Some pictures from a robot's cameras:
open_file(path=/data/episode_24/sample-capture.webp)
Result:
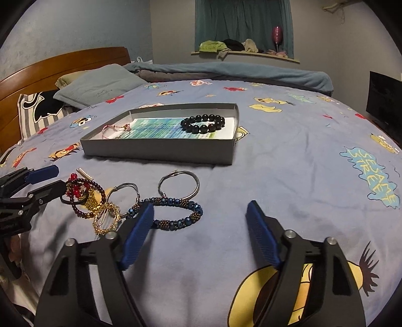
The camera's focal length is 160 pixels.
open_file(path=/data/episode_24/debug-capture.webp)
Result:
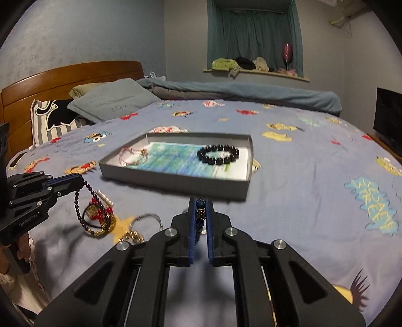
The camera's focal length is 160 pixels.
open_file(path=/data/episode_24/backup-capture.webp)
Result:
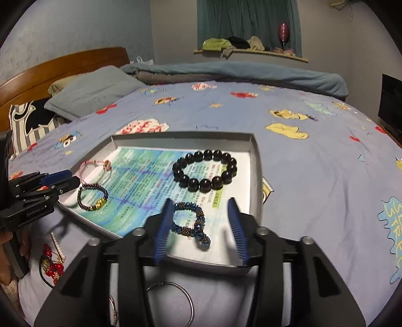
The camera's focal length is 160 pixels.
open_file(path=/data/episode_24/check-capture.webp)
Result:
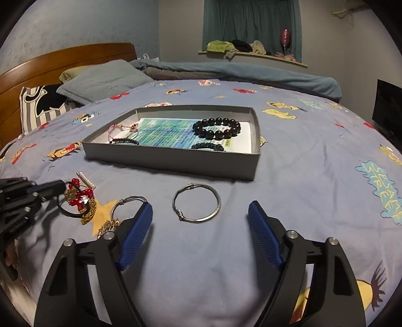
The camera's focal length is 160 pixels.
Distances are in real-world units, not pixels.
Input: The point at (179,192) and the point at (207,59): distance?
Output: Looks like 234.9 cm.
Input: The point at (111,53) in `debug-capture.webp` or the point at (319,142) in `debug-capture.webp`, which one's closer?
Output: The point at (319,142) in `debug-capture.webp`, by the look of it.
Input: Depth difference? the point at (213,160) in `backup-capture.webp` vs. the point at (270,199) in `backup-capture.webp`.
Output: 7.0 cm more distance.
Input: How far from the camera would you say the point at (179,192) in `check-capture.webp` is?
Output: Somewhere near 16.0 cm.
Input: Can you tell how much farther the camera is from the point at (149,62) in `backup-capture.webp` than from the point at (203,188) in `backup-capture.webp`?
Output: The gap is 143.5 cm.
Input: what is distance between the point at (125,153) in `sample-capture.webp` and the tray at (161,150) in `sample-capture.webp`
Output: Approximately 6.5 cm.
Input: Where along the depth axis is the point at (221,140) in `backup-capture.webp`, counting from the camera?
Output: The camera is 24.0 cm from the point at (221,140) in `backup-capture.webp`.
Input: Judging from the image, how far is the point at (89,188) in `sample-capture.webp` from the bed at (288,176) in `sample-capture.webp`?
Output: Approximately 25.4 cm.
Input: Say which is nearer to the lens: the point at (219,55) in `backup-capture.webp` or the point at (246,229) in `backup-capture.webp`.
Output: the point at (246,229) in `backup-capture.webp`
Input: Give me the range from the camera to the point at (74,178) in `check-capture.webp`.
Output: Close to 17.1 cm.
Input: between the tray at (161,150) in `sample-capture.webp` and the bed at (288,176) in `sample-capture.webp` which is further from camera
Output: The tray, it's more distant.
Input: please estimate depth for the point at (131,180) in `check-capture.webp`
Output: 17.8 cm from the camera.
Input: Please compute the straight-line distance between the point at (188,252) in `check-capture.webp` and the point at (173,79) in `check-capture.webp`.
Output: 123.8 cm
